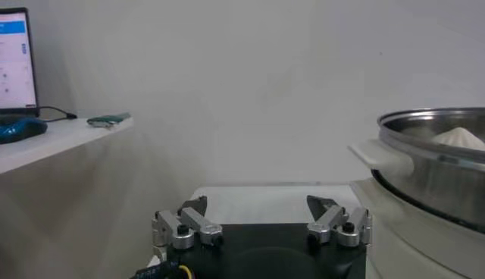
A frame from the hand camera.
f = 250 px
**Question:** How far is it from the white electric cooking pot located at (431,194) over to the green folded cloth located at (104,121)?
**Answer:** 528 millimeters

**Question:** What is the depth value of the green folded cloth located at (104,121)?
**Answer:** 485 millimeters

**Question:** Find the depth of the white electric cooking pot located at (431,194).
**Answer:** 244 millimeters

